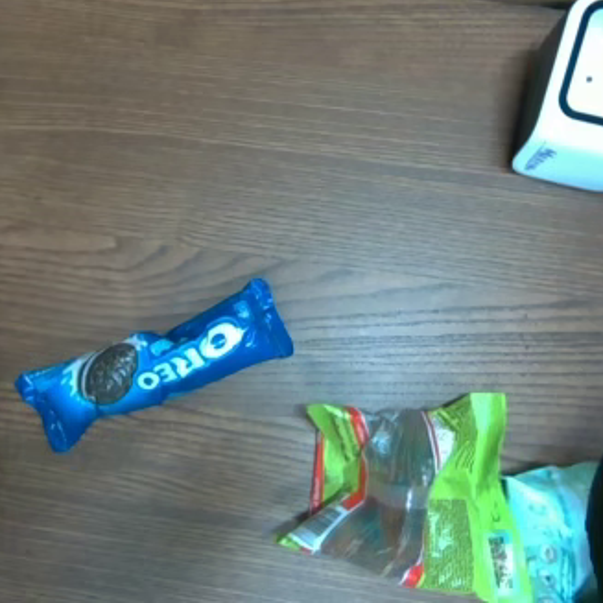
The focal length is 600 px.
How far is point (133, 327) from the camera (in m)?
0.462
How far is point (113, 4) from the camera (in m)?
0.518
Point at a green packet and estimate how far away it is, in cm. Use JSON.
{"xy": [412, 517], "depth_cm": 38.0}
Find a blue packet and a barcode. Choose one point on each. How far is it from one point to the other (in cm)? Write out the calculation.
Blue packet: at (120, 380), depth ≈ 42.1 cm
Barcode: at (321, 522), depth ≈ 40.1 cm
Offset in the image plane ≈ 16.7 cm
Depth offset = 42.1 − 40.1 = 2.0 cm
Total distance = √(offset in the image plane² + depth offset²) = √(16.7² + 2.0²) = 16.8 cm
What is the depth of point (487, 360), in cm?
45.8
